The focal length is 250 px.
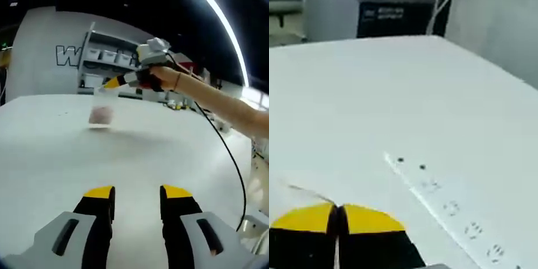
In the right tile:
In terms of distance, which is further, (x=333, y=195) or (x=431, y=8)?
(x=431, y=8)

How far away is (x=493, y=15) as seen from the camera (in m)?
1.980

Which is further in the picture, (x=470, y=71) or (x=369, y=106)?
(x=470, y=71)

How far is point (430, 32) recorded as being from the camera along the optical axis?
2404 millimetres

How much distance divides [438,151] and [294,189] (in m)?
0.223

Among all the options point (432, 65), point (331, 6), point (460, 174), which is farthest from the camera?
point (331, 6)

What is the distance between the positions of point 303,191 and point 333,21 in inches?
87.00

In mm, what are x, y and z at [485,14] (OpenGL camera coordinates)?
(829, 1040, -2023)

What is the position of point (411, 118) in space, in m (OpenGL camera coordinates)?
(0.015, 0.029, -0.447)

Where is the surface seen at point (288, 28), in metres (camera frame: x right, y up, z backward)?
(-1.411, 1.330, -2.628)

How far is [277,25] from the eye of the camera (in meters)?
2.630

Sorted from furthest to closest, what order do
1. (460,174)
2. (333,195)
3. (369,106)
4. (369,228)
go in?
1. (369,106)
2. (460,174)
3. (333,195)
4. (369,228)

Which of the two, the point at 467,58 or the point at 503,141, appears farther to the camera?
the point at 467,58

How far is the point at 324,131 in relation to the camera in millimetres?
362

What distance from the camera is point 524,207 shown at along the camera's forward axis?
0.332m

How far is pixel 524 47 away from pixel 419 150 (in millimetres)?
1720

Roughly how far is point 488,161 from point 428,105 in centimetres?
17.0

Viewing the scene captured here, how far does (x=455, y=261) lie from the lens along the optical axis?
0.824ft

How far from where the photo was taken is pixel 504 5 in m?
1.873

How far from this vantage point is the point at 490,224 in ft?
0.985

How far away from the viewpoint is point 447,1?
2.196 m

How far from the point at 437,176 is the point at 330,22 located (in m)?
2.236

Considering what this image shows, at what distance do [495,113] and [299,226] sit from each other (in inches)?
20.45
